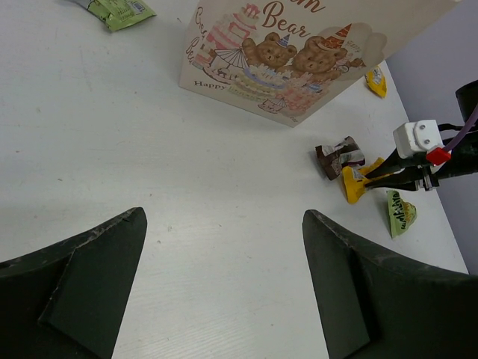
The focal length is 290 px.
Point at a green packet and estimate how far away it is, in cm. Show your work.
Pixel: (402, 212)
Edges: (389, 214), (415, 211)
Size in the image = √((415 − 389)² + (214 − 211)²) = 26 px
Physical size ≈ 5.0 cm
Depth = focal length × physical size / size in the image = 290 × 5.0 / 26 = 55.8 cm
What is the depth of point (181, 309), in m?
0.32
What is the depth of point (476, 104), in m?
0.39
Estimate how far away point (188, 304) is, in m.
0.32
